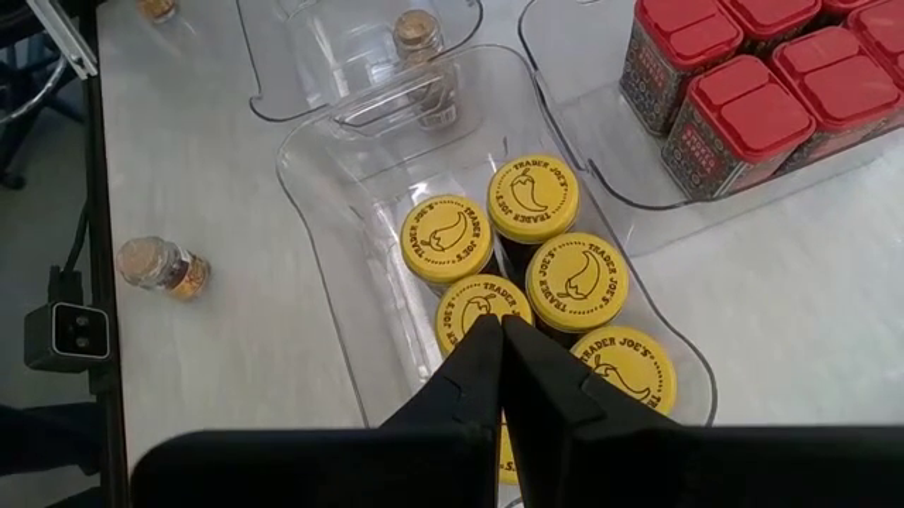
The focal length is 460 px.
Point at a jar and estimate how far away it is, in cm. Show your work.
Pixel: (579, 267)
Opposite edges: (534, 311), (619, 253)
Size in the image = √((619 - 534)² + (311 - 253)²) = 103 px
Physical size ≈ 5.2 cm
Distance = focal length × physical size / size in the image = 460 × 5.2 / 103 = 23.2 cm
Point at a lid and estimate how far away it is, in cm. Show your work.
Pixel: (534, 192)
Opposite edges: (488, 199), (578, 199)
Size in the image = 578 - 488 = 90 px
Physical size ≈ 4.8 cm
Distance = focal length × physical size / size in the image = 460 × 4.8 / 90 = 24.5 cm
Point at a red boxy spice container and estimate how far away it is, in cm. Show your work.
Pixel: (745, 122)
Opposite edges: (675, 178), (781, 83)
Size in the image = √((781 - 675)² + (178 - 83)²) = 142 px
Physical size ≈ 9.0 cm
Distance = focal length × physical size / size in the image = 460 × 9.0 / 142 = 29.2 cm
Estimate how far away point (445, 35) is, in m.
0.442
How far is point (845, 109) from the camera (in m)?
0.259
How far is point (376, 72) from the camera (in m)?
0.439
